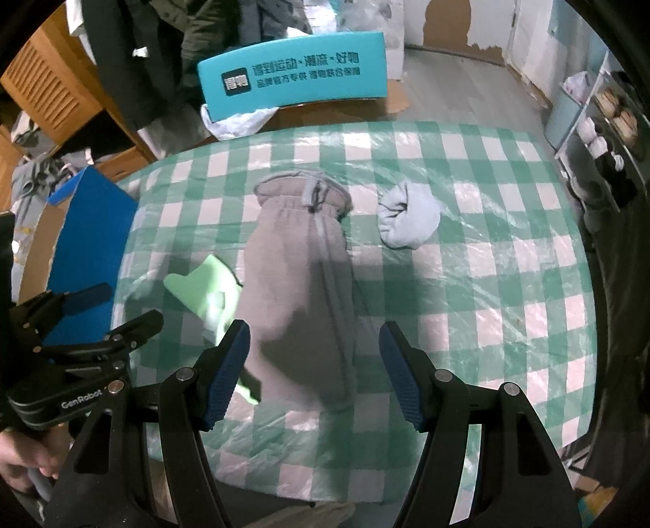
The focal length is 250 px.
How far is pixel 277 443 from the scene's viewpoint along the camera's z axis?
0.177m

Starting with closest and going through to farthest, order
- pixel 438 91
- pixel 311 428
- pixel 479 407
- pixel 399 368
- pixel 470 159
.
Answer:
1. pixel 479 407
2. pixel 399 368
3. pixel 311 428
4. pixel 470 159
5. pixel 438 91

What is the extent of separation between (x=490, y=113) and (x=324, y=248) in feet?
3.645

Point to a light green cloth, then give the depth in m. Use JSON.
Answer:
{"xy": [203, 284], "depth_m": 0.250}

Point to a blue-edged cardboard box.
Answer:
[89,228]

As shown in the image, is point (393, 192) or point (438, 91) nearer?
point (393, 192)

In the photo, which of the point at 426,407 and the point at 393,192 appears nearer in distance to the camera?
the point at 426,407

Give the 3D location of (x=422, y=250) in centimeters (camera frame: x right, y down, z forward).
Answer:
(10.7, -1.2, 23.2)

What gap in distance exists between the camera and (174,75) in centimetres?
38.0

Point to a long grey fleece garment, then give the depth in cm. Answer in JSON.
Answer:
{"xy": [297, 276], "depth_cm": 20.5}

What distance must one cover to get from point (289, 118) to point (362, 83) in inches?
6.34

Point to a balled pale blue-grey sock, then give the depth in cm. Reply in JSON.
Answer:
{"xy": [408, 219], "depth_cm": 20.3}

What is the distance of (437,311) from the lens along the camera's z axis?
210 mm

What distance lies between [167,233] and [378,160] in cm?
27.1

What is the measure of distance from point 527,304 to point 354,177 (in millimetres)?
233

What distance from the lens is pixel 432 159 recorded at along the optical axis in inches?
9.84

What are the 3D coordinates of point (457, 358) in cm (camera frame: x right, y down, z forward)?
(12.9, 8.7, 18.9)

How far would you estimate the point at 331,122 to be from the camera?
465 mm

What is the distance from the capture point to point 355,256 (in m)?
0.242

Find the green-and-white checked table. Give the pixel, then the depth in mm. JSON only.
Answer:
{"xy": [488, 264], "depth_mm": 210}

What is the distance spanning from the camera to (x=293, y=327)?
198mm

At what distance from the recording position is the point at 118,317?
243 millimetres
